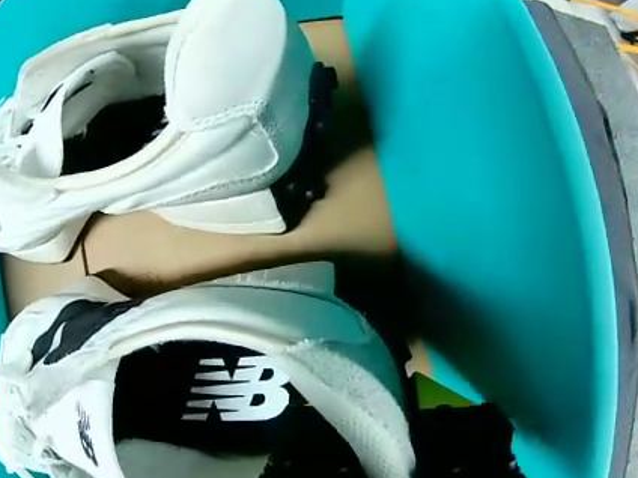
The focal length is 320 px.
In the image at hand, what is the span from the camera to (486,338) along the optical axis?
0.284 ft

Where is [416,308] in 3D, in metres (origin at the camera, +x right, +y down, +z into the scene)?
(0.053, 0.039, 0.165)

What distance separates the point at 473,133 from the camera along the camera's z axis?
69mm

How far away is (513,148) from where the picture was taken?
0.054 metres

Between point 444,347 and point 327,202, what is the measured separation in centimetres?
9.8

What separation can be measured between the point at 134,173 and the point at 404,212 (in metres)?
0.118

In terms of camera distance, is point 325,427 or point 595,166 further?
point 595,166

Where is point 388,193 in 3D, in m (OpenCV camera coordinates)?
(0.037, -0.025, 0.167)

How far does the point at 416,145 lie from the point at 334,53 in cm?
11.0

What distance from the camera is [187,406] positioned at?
11.5cm

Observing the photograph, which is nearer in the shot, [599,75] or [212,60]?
[212,60]

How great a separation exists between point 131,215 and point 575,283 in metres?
0.216

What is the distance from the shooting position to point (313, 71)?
0.319 ft

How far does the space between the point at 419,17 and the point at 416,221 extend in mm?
85

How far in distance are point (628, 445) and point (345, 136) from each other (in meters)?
0.418

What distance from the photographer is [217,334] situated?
83mm

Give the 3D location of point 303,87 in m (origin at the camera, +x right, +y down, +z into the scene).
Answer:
(-0.007, -0.049, 0.094)

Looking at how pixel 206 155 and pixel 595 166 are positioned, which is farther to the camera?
pixel 595 166

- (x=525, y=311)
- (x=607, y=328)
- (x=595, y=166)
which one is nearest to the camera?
(x=607, y=328)

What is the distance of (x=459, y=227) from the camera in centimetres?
9.1

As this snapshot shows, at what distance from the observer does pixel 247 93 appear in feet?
0.243

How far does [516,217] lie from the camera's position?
6.0 cm

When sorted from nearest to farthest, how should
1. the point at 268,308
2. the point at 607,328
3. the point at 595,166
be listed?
the point at 607,328, the point at 268,308, the point at 595,166
